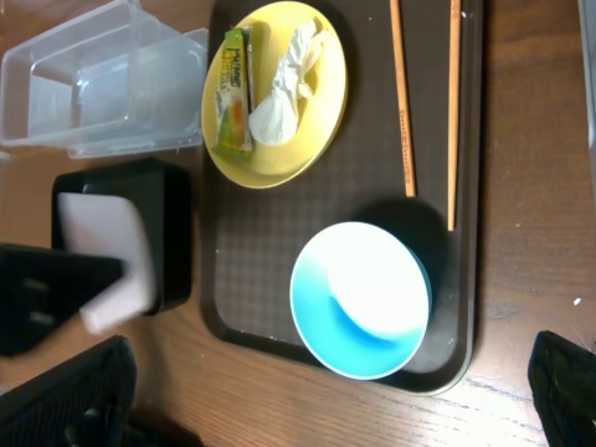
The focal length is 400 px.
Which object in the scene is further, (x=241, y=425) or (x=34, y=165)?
(x=34, y=165)

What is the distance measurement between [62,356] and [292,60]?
590mm

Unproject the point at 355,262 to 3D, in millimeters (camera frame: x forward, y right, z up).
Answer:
(348, 51, -34)

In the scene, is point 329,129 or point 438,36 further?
point 329,129

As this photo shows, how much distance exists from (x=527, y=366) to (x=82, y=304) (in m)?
0.315

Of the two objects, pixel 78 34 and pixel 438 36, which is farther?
pixel 78 34

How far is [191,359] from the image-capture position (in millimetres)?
486

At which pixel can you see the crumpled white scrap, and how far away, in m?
(284,86), 0.369 m

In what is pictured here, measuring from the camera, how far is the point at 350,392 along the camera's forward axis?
359 mm

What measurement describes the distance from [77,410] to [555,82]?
1.051 feet

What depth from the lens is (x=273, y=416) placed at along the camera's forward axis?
16.18 inches

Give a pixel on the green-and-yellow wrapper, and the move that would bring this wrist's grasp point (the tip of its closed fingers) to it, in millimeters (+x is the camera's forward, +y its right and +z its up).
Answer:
[235, 86], offset (333, -71, 179)

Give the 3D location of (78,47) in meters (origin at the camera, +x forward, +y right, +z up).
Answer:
(0.535, -0.282, 0.227)

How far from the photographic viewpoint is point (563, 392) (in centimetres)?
7.5

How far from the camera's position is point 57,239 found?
0.611 metres

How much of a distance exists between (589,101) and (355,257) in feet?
0.656

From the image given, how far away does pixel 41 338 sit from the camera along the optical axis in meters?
0.264

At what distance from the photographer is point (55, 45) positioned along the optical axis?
53.5 centimetres

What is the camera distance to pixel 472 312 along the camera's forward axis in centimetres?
29.2
